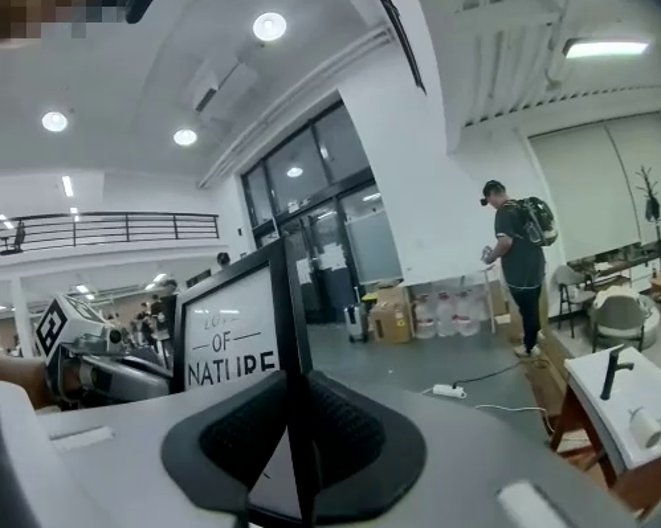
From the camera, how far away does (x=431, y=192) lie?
112.05 inches

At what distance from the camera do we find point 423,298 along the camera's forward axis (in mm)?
2642

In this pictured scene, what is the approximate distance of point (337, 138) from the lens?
12.500 feet

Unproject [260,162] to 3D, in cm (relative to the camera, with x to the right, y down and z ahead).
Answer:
(-182.7, -281.1, 491.1)

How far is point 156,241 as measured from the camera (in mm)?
3761

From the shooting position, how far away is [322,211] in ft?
13.71

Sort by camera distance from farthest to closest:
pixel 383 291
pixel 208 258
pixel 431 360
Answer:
pixel 208 258
pixel 383 291
pixel 431 360

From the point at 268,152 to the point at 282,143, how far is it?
486 millimetres

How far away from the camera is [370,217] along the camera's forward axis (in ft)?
12.05

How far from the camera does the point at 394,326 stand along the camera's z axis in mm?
2559

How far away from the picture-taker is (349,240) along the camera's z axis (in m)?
3.94

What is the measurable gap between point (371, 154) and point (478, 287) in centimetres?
260.4

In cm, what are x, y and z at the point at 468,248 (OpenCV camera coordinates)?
(195.6, -23.3, 265.3)

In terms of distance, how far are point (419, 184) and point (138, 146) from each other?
20.858ft

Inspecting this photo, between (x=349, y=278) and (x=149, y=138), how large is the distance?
19.550ft

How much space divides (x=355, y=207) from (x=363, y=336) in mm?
2341

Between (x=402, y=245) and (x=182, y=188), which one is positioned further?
(x=182, y=188)

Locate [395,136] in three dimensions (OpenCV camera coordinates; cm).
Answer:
(111.2, -206.1, 299.7)

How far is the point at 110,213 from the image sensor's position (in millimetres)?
3002

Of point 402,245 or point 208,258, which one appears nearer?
point 402,245

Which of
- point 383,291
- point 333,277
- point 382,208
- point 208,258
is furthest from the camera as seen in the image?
point 208,258

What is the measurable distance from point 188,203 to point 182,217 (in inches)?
22.89

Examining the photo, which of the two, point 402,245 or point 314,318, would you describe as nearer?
point 402,245
